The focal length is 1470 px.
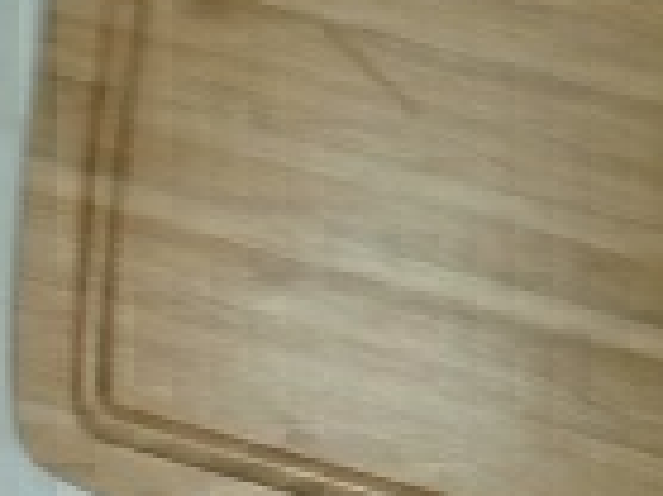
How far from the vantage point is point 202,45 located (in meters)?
0.359

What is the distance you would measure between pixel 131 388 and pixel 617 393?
0.118 m

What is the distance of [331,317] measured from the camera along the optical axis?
0.368 metres

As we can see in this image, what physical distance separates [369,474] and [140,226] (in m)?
0.083

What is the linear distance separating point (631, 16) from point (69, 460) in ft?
0.578

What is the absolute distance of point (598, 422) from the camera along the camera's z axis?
37.2cm

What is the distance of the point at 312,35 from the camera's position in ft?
1.179

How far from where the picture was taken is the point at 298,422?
14.60 inches

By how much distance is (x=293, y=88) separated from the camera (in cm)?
36.1

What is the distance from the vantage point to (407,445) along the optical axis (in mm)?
372

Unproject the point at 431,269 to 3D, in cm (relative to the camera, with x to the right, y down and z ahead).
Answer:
(2.4, 0.5, 36.7)

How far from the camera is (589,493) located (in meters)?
0.374

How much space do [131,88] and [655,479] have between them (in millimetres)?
159

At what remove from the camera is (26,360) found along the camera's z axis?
36.8 centimetres

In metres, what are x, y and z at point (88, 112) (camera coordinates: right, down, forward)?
(-0.060, -0.033, 0.360)

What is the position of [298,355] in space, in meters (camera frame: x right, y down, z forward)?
(-0.008, 0.026, 0.369)

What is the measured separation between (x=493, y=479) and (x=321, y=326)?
56 mm

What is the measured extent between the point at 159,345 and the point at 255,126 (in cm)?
6.0
